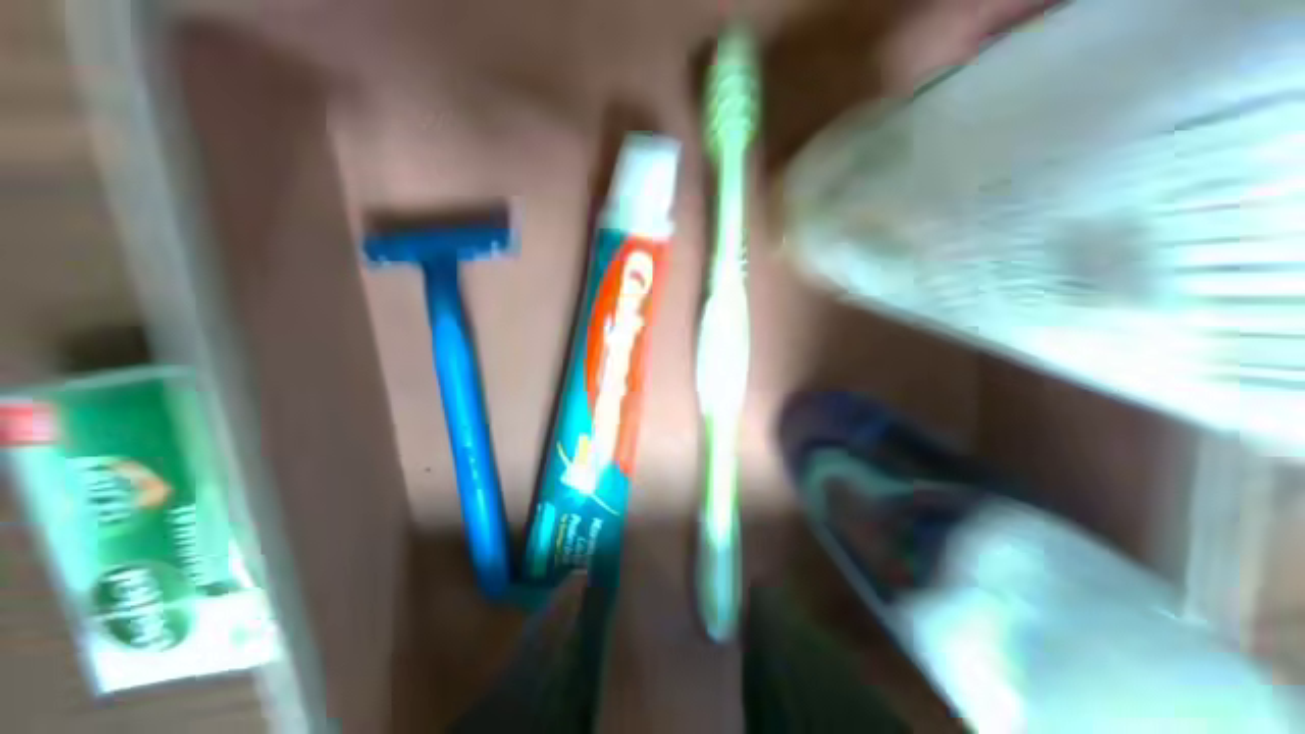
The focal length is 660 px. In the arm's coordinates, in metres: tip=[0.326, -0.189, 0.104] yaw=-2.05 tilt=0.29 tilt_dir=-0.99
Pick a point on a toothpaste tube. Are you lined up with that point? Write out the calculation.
Toothpaste tube: at (600, 390)
Where the gripper would land: (602, 409)
Error right in the picture ≈ 0.000 m
Error up in the picture ≈ 0.007 m
Picture right, in the arm's axes = (cos(yaw), sin(yaw)) = (cos(-2.05), sin(-2.05)) = (-0.461, -0.887)
Picture up, in the arm's axes = (-sin(yaw), cos(yaw)) = (0.887, -0.461)
Move = error right * picture right + error up * picture up = 0.000 * (-0.461, -0.887) + 0.007 * (0.887, -0.461) = (0.006, -0.003) m
Goal = tip + move = (0.326, -0.189) + (0.006, -0.003) = (0.332, -0.192) m
Distance to move = sqrt(0.006^2 + (-0.003)^2) = 0.007 m
Lined up (within 0.02 m)? 0.007 < 0.02, so yes
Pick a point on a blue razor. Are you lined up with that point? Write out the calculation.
Blue razor: at (461, 408)
Where the gripper would land: (602, 409)
Error right in the picture ≈ -0.041 m
Error up in the picture ≈ 0.001 m
Picture right, in the arm's axes = (cos(yaw), sin(yaw)) = (cos(-2.05), sin(-2.05)) = (-0.461, -0.887)
Picture up, in the arm's axes = (-sin(yaw), cos(yaw)) = (0.887, -0.461)
Move = error right * picture right + error up * picture up = -0.041 * (-0.461, -0.887) + 0.001 * (0.887, -0.461) = (0.020, 0.036) m
Goal = tip + move = (0.326, -0.189) + (0.020, 0.036) = (0.346, -0.153) m
Distance to move = sqrt(0.020^2 + 0.036^2) = 0.041 m
Lined up (within 0.02 m)? 0.041 >= 0.02, so no
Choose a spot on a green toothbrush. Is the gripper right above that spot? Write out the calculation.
Green toothbrush: at (720, 347)
Where the gripper would land: (602, 409)
Error right in the picture ≈ 0.038 m
Error up in the picture ≈ 0.018 m
Picture right, in the arm's axes = (cos(yaw), sin(yaw)) = (cos(-2.05), sin(-2.05)) = (-0.461, -0.887)
Picture up, in the arm's axes = (-sin(yaw), cos(yaw)) = (0.887, -0.461)
Move = error right * picture right + error up * picture up = 0.038 * (-0.461, -0.887) + 0.018 * (0.887, -0.461) = (-0.002, -0.042) m
Goal = tip + move = (0.326, -0.189) + (-0.002, -0.042) = (0.324, -0.231) m
Distance to move = sqrt((-0.002)^2 + (-0.042)^2) = 0.042 m
Lined up (within 0.02 m)? 0.042 >= 0.02, so no
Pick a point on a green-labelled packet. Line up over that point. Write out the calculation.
Green-labelled packet: at (145, 527)
Where the gripper would land: (602, 409)
Error right in the picture ≈ -0.119 m
Error up in the picture ≈ -0.022 m
Picture right, in the arm's axes = (cos(yaw), sin(yaw)) = (cos(-2.05), sin(-2.05)) = (-0.461, -0.887)
Picture up, in the arm's axes = (-sin(yaw), cos(yaw)) = (0.887, -0.461)
Move = error right * picture right + error up * picture up = -0.119 * (-0.461, -0.887) + (-0.022) * (0.887, -0.461) = (0.035, 0.116) m
Goal = tip + move = (0.326, -0.189) + (0.035, 0.116) = (0.361, -0.073) m
Distance to move = sqrt(0.035^2 + 0.116^2) = 0.121 m
Lined up to begin with (within 0.02 m)? 0.121 >= 0.02, so no
